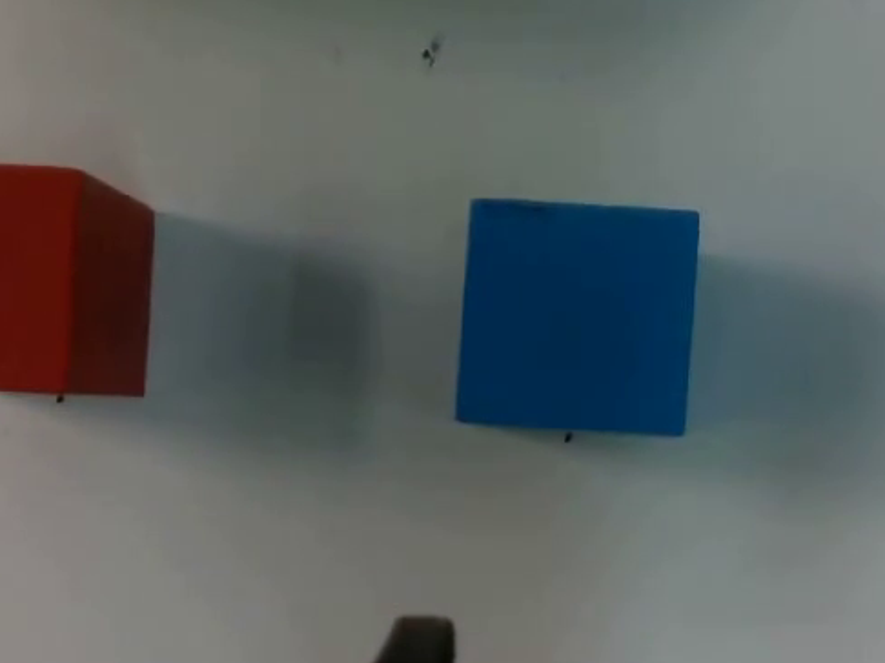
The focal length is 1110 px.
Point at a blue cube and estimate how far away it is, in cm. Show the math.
Pixel: (579, 316)
Endpoints: (463, 313), (692, 329)
Apparent size = √((692 - 463)² + (329 - 313)²) = 230 px
Physical size ≈ 4.9 cm
Distance = focal length · physical size / apparent size = 1110 · 4.9 / 230 = 23.6 cm
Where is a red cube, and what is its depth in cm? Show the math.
Pixel: (20, 281)
Endpoints: (22, 392), (35, 166)
Apparent size = √((35 - 22)² + (392 - 166)²) = 226 px
Physical size ≈ 4.9 cm
Distance = focal length · physical size / apparent size = 1110 · 4.9 / 226 = 24.1 cm
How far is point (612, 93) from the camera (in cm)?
29.1
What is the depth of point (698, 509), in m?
0.289
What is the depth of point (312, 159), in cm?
29.3
